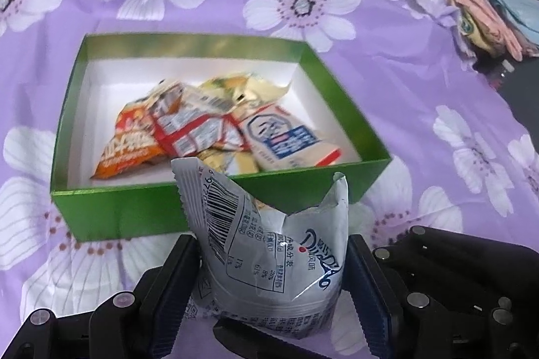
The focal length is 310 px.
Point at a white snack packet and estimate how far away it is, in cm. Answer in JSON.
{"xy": [273, 268], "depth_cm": 9.3}
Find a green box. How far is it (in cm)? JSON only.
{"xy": [97, 212], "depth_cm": 17.4}
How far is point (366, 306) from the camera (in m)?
0.08
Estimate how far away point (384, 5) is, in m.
0.55
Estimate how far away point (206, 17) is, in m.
0.50
